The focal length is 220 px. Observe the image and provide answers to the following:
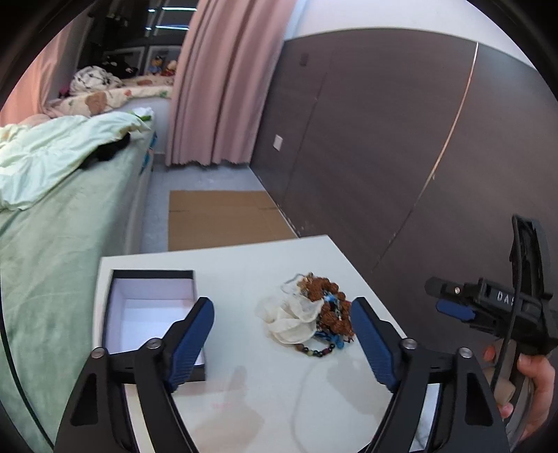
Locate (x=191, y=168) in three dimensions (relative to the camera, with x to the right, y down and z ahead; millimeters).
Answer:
(-707, -587, 1527)

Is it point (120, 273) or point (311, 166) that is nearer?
point (120, 273)

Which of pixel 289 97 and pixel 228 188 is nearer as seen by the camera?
pixel 289 97

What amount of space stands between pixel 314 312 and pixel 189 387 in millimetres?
171

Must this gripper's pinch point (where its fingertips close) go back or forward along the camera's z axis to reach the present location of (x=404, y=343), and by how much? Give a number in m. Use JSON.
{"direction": "back", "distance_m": 0.059}

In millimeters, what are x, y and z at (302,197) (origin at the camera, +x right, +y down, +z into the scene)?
(115, -240, 1126)

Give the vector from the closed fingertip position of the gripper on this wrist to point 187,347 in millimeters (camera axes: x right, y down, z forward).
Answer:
(-39, 9, -54)

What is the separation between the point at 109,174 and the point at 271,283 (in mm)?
542

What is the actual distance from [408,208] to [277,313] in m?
0.571

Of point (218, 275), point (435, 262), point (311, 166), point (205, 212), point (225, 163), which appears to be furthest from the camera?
point (225, 163)

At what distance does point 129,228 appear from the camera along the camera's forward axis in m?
0.545

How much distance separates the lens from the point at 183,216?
1.073 meters

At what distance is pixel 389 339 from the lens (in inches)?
2.99

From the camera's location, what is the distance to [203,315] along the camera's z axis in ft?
0.318

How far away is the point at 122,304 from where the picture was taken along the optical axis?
0.208 meters

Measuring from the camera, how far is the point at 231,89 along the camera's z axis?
118.6cm

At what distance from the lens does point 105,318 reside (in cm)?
14.9

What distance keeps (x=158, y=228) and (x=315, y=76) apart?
116.4cm

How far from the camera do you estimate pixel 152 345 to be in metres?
0.068

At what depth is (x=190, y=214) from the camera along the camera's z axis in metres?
1.100

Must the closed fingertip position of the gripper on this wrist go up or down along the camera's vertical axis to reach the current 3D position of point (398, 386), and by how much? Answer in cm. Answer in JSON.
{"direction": "down", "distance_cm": 1.7}

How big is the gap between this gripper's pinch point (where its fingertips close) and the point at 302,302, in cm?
14.8

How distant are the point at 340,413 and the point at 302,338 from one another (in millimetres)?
112

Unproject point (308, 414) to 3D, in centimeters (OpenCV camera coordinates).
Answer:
(3.1, 19.4, 18.3)

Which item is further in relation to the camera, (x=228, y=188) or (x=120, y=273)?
(x=228, y=188)

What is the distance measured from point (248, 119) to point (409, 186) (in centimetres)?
129.0

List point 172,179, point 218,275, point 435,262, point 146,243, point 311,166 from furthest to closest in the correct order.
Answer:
point 172,179, point 311,166, point 146,243, point 435,262, point 218,275
